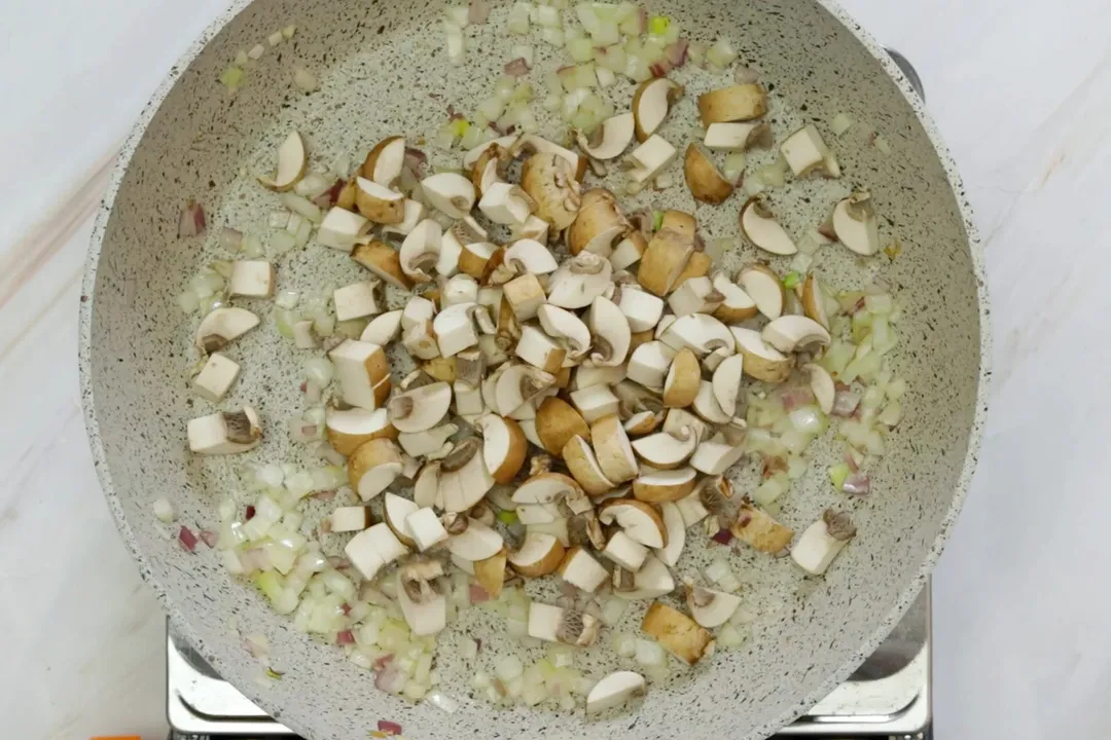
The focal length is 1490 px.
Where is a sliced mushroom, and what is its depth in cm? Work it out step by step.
Pixel: (697, 334)
Opposite edges: (664, 333), (732, 336)
Span in pixels = sqrt((732 - 664)**2 + (336 - 333)**2) = 68 px
Physical span ~ 2.1 cm
Depth = focal length * physical span / span in pixels = 1490 * 2.1 / 68 = 46.0 cm
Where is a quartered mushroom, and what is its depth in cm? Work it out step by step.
Pixel: (551, 187)
Opposite edges: (537, 153), (568, 225)
Span in pixels = sqrt((568 - 537)**2 + (225 - 153)**2) = 78 px
Physical span ~ 2.5 cm
Depth = focal length * physical span / span in pixels = 1490 * 2.5 / 78 = 47.8 cm
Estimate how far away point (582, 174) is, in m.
0.480
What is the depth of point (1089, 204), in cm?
52.9
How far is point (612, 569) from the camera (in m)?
0.470
